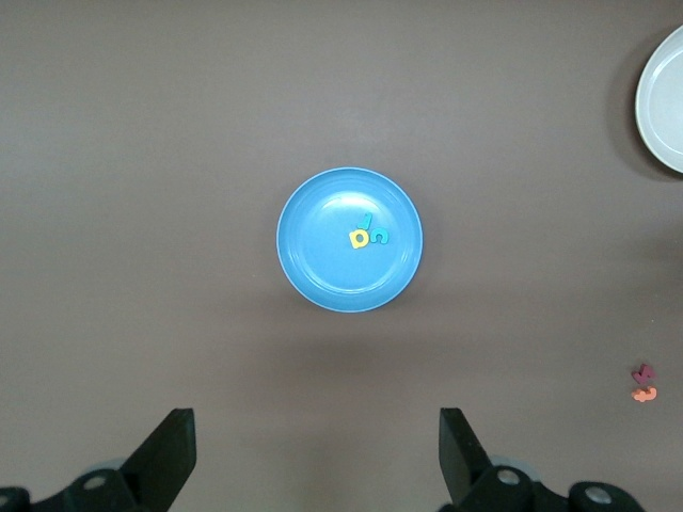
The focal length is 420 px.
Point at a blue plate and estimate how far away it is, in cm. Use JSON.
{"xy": [349, 229], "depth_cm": 57.3}
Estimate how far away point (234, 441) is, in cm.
62.8
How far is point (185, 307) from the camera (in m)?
0.605
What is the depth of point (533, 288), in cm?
57.7
